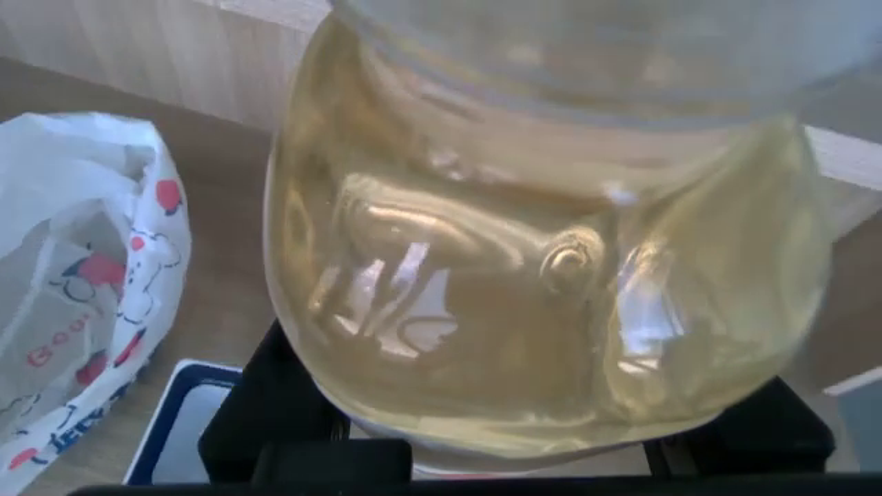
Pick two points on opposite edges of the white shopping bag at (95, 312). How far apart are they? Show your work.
Physical size: about 24.3 cm
Edge pixels: (95, 115), (95, 420)
Size in the image = 420 - 115 = 305 px
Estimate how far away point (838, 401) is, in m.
0.443
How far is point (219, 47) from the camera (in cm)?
48.8
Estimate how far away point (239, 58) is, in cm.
49.3
